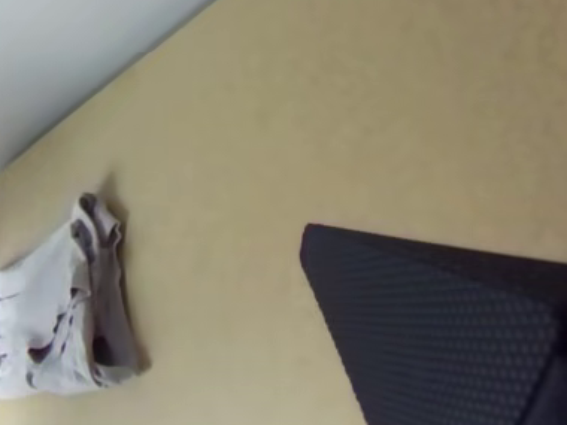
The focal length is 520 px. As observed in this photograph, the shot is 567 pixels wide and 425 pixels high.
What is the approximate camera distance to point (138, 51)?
581 millimetres

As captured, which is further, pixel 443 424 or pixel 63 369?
pixel 63 369

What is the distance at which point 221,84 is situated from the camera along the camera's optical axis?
47.9 cm

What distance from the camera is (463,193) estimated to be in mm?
333

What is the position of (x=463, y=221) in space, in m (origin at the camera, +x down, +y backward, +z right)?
(0.010, -0.331, 0.121)

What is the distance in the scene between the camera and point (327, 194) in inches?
15.62

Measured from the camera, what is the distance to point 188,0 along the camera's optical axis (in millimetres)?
522

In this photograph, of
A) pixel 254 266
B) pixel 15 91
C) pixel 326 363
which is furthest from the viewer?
pixel 15 91

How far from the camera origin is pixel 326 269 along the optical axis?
10.4 centimetres

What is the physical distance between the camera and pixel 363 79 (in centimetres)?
38.7

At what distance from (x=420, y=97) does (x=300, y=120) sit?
0.349 ft

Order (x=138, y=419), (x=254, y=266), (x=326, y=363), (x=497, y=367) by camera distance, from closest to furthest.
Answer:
(x=497, y=367) < (x=326, y=363) < (x=254, y=266) < (x=138, y=419)

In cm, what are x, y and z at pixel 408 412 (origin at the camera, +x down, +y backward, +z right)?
(3.3, -7.9, 2.2)

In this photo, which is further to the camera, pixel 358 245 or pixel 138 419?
pixel 138 419

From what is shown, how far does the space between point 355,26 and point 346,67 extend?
0.036m

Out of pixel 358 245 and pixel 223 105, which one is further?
pixel 223 105

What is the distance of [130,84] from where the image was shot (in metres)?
0.568

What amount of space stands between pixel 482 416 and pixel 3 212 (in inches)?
31.76

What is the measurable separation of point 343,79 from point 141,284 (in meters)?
0.283

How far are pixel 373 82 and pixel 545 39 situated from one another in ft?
0.453

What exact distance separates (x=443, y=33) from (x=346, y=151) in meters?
0.115

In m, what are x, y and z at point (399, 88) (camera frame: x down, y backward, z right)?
(-0.087, -0.369, 0.088)

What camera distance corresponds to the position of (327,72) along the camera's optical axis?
409 mm
